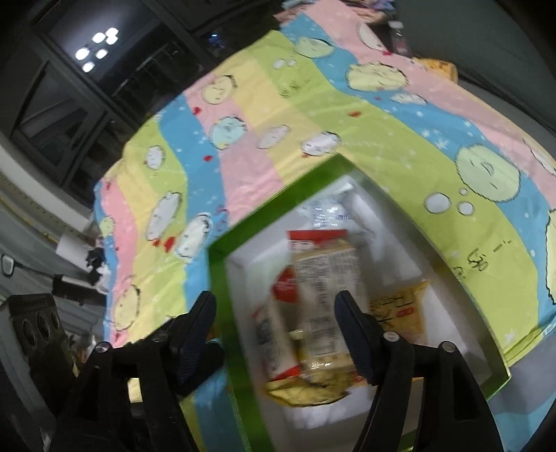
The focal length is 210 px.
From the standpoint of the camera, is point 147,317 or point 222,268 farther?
point 147,317

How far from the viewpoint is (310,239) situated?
21.7 cm

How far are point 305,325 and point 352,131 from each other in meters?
0.330

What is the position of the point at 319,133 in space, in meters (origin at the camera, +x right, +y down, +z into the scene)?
(0.082, -0.199, 0.368)

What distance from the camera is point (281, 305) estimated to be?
0.197 meters

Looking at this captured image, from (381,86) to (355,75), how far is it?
7.8 cm

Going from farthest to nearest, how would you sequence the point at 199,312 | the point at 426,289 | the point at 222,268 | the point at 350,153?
the point at 350,153 > the point at 222,268 > the point at 426,289 > the point at 199,312

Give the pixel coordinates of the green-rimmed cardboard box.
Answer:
[221,297]

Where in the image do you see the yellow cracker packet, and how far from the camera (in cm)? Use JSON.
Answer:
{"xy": [325, 296], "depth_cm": 16.4}

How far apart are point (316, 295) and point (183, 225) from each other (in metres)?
0.393

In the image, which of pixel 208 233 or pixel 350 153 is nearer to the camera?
pixel 350 153

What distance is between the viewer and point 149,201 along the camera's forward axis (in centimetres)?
59.6

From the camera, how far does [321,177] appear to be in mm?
238

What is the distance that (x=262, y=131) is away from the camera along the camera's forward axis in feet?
1.580

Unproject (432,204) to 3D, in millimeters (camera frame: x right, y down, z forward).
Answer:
(188, -40, 207)

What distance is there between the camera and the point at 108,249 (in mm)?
588

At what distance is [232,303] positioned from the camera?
237 millimetres

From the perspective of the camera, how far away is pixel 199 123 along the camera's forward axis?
0.529m

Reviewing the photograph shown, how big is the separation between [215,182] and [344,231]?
36.2cm
